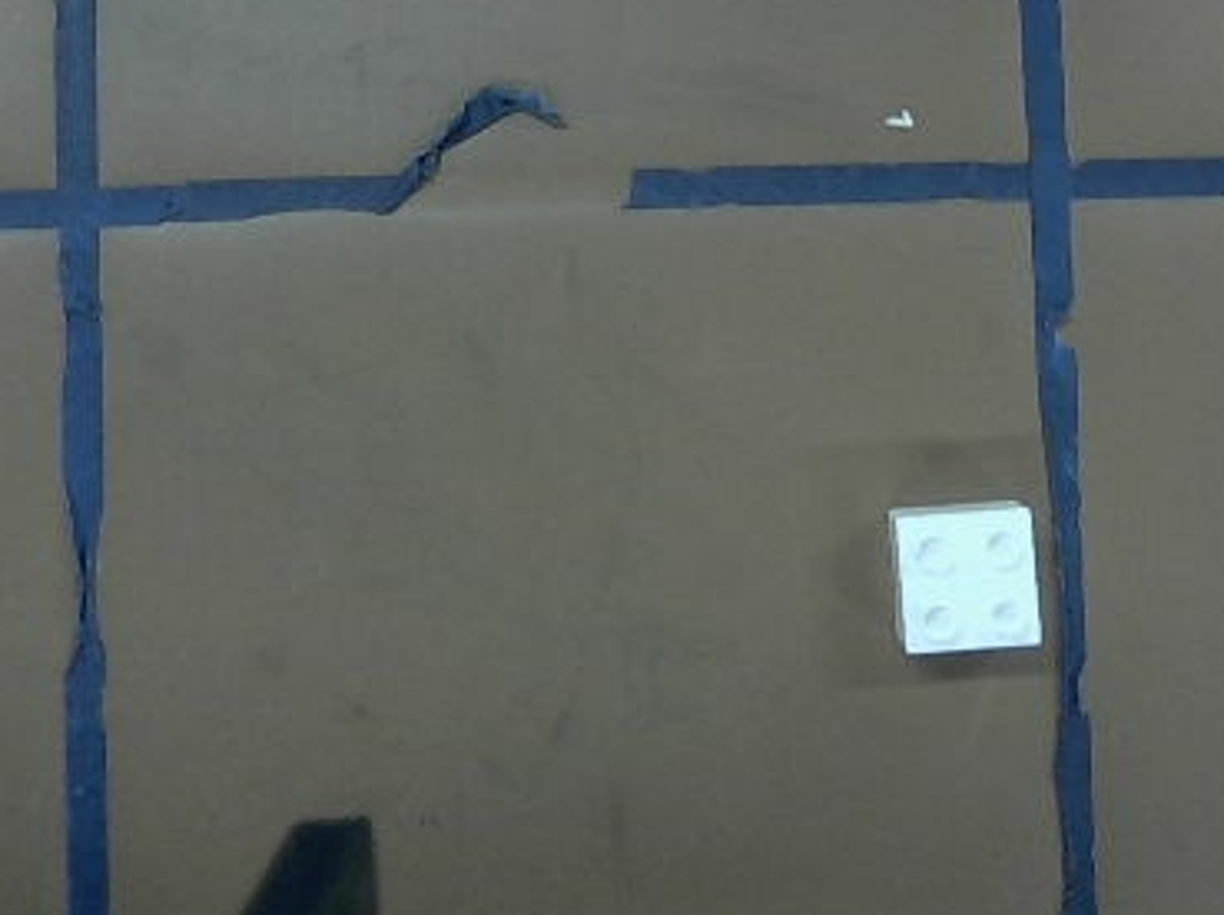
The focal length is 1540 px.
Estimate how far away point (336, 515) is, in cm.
37.5
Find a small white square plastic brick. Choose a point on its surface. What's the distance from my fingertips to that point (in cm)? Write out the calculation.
Where the fingertips would meet: pixel (836, 850), depth ≈ 16.0 cm
Small white square plastic brick: pixel (963, 558), depth ≈ 35.6 cm
Ahead = object depth − fingertip depth = 35.6 − 16.0 = 19.6 cm
Right of the fingertips ≈ 4.4 cm
Down from the fingertips ≈ 0.3 cm
Distance = √(ahead² + right² + down²) = √(19.6² + 4.4² + 0.3²) = 20.1 cm
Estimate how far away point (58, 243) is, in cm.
37.6
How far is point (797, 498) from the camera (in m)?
0.38
